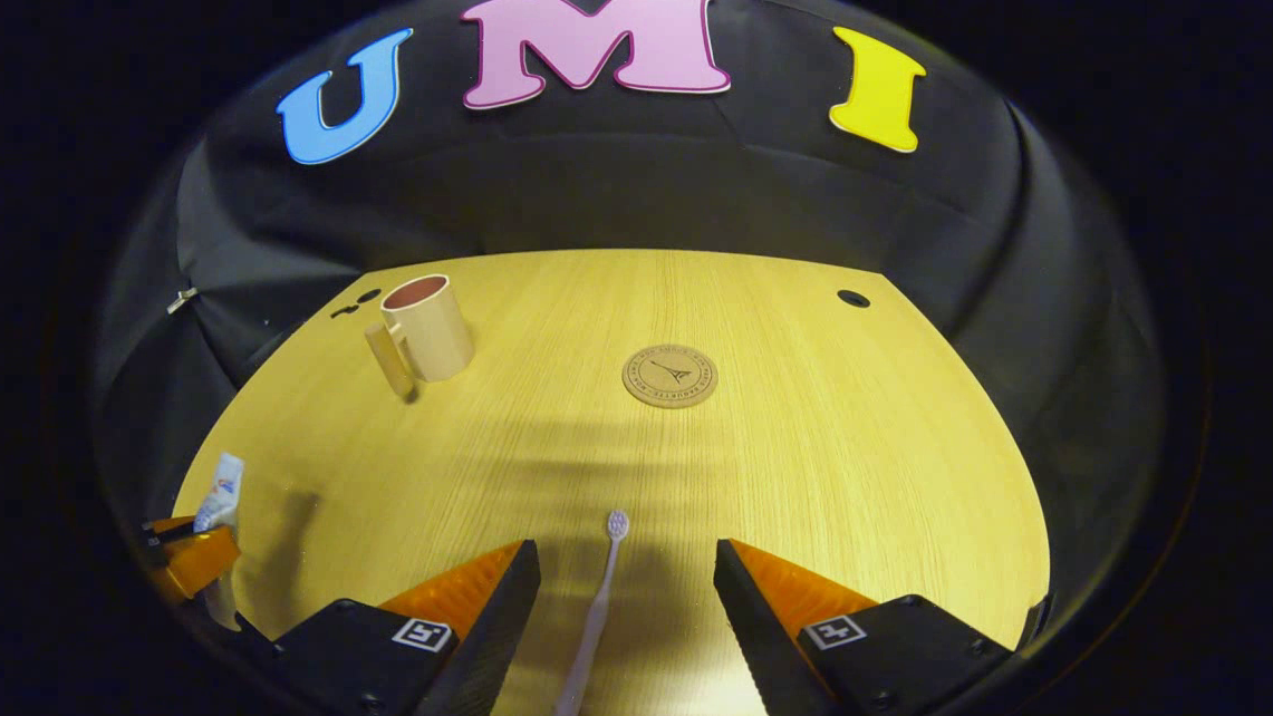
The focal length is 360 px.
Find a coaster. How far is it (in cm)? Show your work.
Position in the image: (669, 376)
Endpoints: (623, 376), (716, 376)
Size in the image = 716 - 623 = 93 px
True size: about 8.9 cm
Depth = focal length * true size / size in the image = 360 * 8.9 / 93 = 34.5 cm
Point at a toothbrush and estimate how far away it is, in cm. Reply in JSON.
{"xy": [591, 623], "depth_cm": 17.4}
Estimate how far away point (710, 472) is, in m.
0.255
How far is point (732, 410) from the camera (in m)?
0.298
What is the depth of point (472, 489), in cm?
25.2
